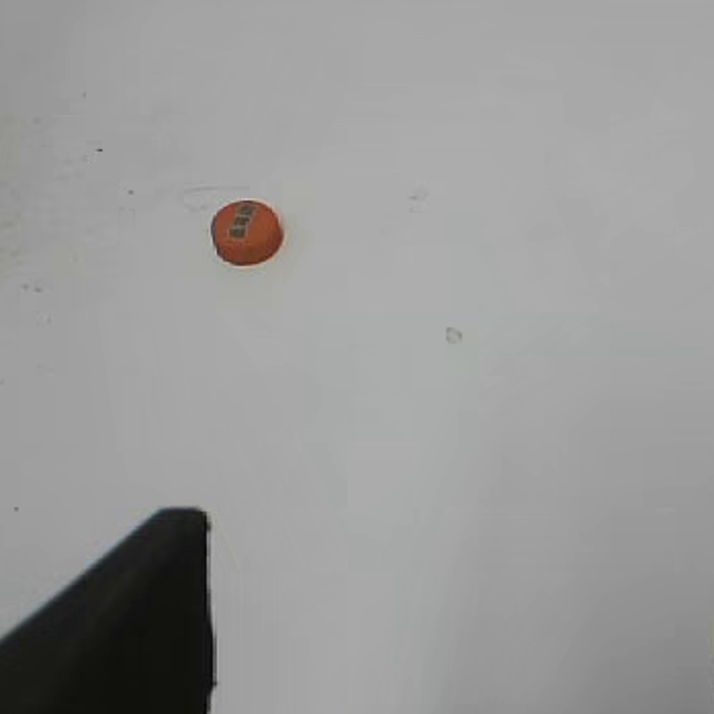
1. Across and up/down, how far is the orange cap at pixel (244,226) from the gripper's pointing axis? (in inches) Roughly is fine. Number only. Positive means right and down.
(-4, 2)
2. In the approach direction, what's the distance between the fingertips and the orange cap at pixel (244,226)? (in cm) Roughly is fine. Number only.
32
